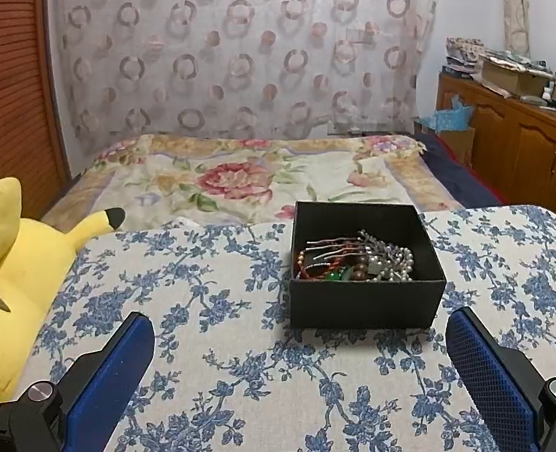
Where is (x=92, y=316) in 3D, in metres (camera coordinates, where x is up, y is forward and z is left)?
(-0.089, 0.318, 0.182)

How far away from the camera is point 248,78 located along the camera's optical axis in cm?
200.8

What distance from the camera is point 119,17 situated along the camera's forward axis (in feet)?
5.596

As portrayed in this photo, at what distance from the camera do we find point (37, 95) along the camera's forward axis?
38.30 inches

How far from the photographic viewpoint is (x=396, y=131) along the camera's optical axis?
2.224m

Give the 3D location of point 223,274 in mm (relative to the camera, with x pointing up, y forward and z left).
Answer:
(-50, 375, 57)

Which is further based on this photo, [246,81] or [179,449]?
[246,81]

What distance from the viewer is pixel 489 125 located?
166.8 centimetres

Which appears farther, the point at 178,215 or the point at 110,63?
the point at 110,63

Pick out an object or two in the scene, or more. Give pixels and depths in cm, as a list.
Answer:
- floral blanket (254, 175): 124.3 cm
- black open box (364, 300): 28.5 cm
- blue floral table (278, 430): 22.7 cm

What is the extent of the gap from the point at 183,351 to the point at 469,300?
0.275 meters

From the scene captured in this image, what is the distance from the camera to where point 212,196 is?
3.632 feet

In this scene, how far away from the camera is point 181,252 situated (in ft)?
1.338

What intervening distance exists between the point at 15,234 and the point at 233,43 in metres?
1.743

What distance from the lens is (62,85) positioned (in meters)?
1.849

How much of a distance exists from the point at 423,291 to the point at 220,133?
203.3cm

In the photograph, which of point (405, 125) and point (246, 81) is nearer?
point (246, 81)

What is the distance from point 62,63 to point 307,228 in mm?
2169
